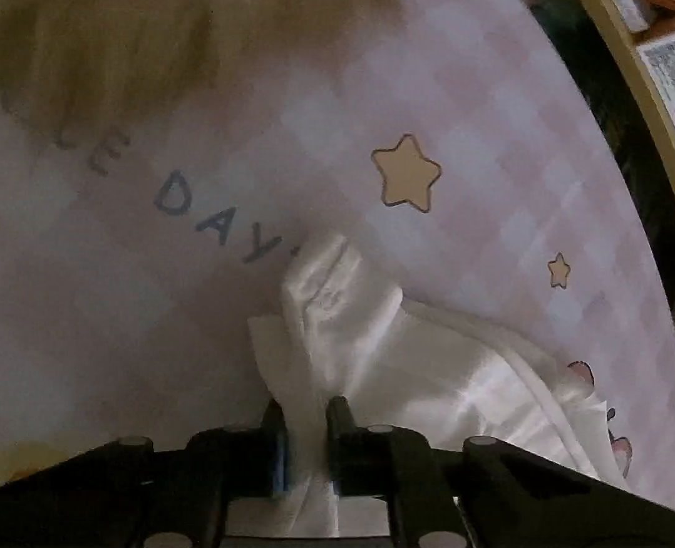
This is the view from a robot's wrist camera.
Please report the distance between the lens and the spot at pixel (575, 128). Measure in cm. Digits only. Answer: 21.5
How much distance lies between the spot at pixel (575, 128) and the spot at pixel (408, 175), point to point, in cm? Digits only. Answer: 11.6
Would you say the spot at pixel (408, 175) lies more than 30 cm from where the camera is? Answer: no
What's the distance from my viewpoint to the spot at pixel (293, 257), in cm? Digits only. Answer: 15.2
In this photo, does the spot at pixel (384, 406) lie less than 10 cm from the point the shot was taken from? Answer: no
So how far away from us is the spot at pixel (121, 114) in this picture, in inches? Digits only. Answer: 5.0
